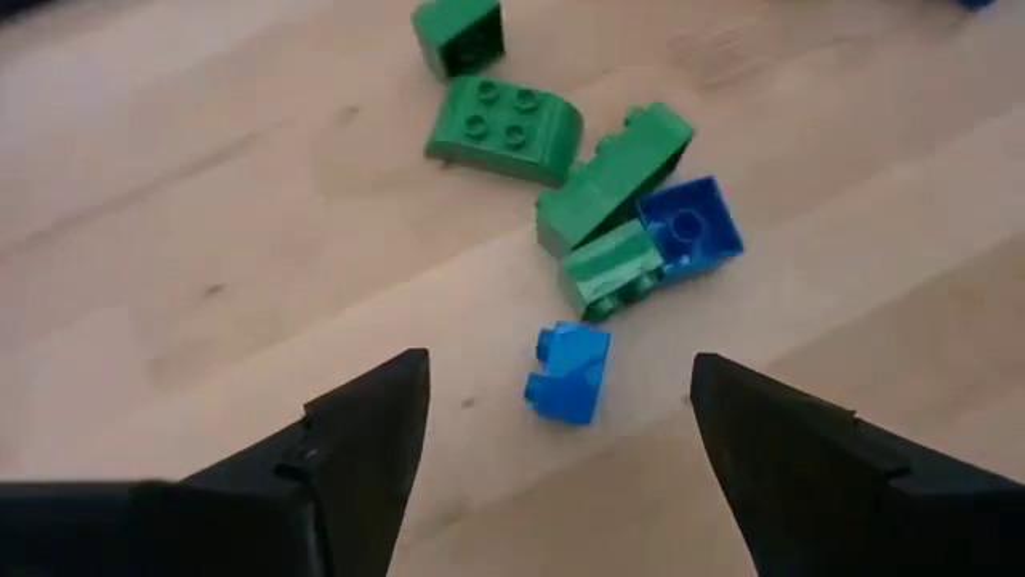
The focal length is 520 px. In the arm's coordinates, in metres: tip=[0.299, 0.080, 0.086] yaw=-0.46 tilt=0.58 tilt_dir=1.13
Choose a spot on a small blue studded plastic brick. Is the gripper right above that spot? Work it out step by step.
Small blue studded plastic brick: at (569, 372)
Going straight down, the gripper lands at: (551, 396)
Offset right in the image ≈ 0.006 m
Offset up in the image ≈ 0.008 m
Image right, in the arm's axes = (cos(yaw), sin(yaw)) = (cos(-0.46), sin(-0.46)) = (0.896, -0.444)
Image up, in the arm's axes = (-sin(yaw), cos(yaw)) = (0.444, 0.896)
Move = offset right × image right + offset up × image up = 0.006 × (0.896, -0.444) + 0.008 × (0.444, 0.896) = (0.009, 0.005) m
New position = tip + move = (0.299, 0.080) + (0.009, 0.005) = (0.308, 0.085) m
Distance to move = √(0.009² + 0.005²) = 0.010 m
Lined up (within 0.02 m)? 0.010 < 0.02, so yes
